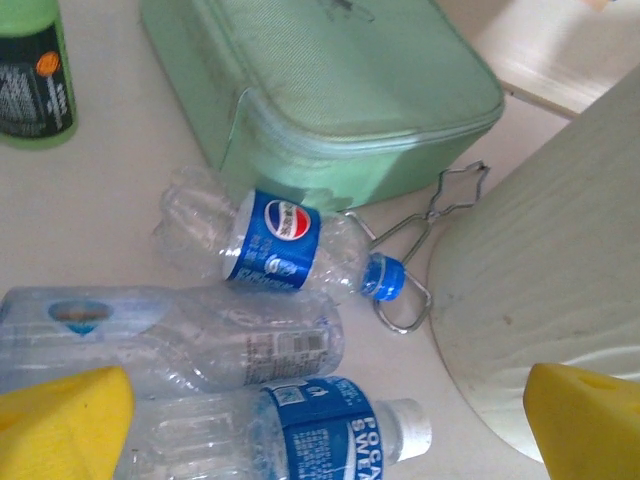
Q: Does moving the unlabelled-looking bottle at (170,340) a short way to the left in the image take it farther from the Pepsi bottle at (285,245)?
A: yes
Q: From the camera, which is not to the left of the other, the unlabelled-looking bottle at (170,340) or the Pepsi bottle at (285,245)?
A: the Pepsi bottle
Q: If the picture loses rows of pixels from its top, does the white-capped bottle at (300,435) outlast the unlabelled-looking bottle at (170,340)?
A: yes
Q: Reading the picture downward from its upper edge, which comes last, the Pepsi bottle at (285,245) or the unlabelled-looking bottle at (170,340)?
A: the unlabelled-looking bottle
